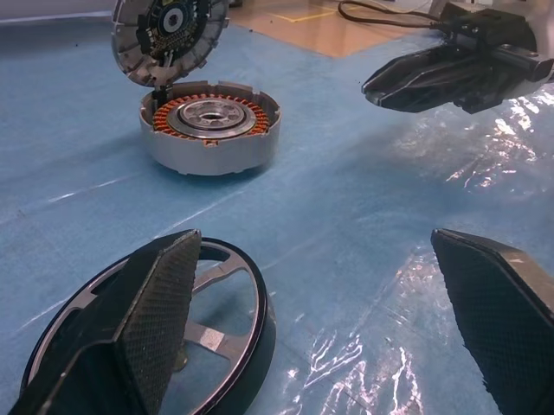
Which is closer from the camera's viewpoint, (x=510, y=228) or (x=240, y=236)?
(x=240, y=236)

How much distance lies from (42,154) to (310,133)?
0.200m

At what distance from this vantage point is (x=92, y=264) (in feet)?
0.555

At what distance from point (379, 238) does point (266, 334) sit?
0.113 m

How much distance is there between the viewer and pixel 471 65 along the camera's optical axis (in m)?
0.217

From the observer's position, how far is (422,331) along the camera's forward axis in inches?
6.15

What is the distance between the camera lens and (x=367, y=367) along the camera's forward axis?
0.141 metres

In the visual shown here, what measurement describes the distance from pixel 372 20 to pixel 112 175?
60.4cm

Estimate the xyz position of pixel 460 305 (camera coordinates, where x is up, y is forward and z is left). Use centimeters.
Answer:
(-2.4, 8.3, -4.5)

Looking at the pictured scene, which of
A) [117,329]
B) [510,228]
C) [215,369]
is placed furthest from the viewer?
[510,228]

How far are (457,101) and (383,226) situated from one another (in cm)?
10.2

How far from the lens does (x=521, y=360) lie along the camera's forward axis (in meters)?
0.064

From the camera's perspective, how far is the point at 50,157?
232mm

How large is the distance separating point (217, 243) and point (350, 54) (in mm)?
423

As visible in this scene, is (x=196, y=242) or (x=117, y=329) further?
(x=196, y=242)

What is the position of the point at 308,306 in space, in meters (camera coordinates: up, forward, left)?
(-0.046, 0.161, -0.014)

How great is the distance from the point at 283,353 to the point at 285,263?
0.160 ft

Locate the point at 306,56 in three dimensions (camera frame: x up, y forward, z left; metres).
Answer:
(0.201, 0.446, -0.037)

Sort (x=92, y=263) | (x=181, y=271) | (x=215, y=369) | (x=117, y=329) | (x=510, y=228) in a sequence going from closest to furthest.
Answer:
(x=117, y=329) → (x=181, y=271) → (x=215, y=369) → (x=92, y=263) → (x=510, y=228)

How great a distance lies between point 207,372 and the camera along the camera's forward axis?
0.135 meters

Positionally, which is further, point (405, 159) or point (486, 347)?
point (405, 159)

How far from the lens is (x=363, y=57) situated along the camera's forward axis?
469 millimetres

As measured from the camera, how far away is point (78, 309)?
133mm
